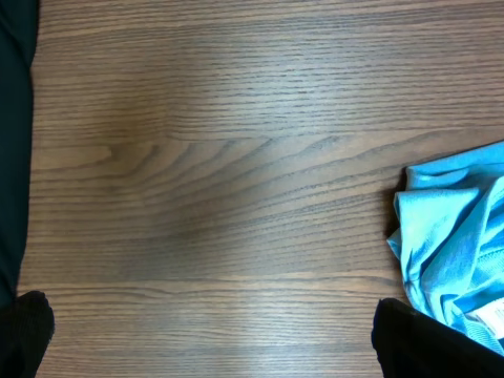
Which sits nearest the claw tips: the blue cloth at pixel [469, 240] or the white tag?
A. the white tag
B. the blue cloth
B
